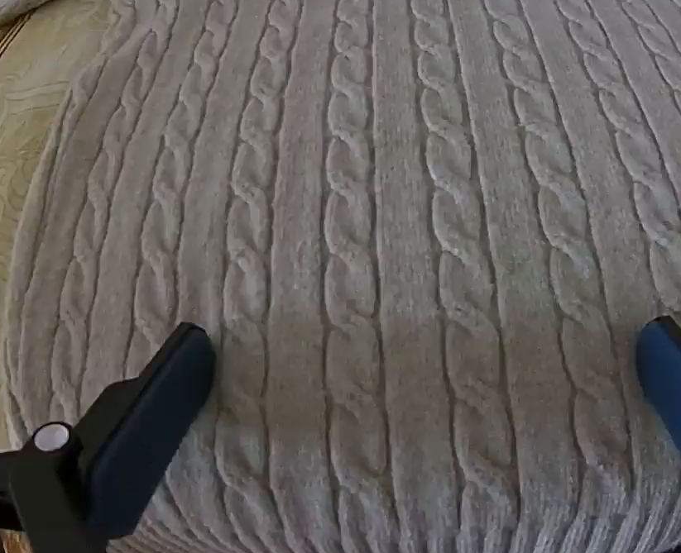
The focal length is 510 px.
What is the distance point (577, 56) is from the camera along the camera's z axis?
0.465ft

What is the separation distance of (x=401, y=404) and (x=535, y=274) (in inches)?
1.71

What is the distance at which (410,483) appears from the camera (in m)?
0.10

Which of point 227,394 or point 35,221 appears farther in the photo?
point 35,221

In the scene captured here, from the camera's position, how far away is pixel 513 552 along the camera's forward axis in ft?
0.32

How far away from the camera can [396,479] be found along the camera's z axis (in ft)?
0.33

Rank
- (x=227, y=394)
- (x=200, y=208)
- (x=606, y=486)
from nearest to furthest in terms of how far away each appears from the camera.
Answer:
(x=606, y=486) → (x=227, y=394) → (x=200, y=208)

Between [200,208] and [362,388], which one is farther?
[200,208]

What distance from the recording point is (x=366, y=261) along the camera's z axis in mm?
121

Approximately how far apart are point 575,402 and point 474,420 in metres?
0.02

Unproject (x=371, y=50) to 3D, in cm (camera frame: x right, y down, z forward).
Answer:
(0.9, -7.4, 15.5)

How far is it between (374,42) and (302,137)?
0.05m

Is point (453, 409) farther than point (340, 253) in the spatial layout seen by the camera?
No

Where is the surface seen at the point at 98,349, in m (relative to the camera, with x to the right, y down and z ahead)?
(-0.063, 0.021, 0.122)

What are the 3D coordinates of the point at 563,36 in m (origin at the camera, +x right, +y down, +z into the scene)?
(0.075, -0.081, 0.147)

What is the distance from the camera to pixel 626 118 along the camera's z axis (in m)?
0.13

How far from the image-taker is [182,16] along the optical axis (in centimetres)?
17.7

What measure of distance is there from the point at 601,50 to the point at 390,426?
0.448 ft

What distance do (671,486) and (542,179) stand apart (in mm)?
84

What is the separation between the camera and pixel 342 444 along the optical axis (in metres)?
0.10

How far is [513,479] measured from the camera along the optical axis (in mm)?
96

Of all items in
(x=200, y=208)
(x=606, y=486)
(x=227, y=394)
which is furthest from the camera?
(x=200, y=208)

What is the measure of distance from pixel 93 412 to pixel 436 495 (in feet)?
0.23
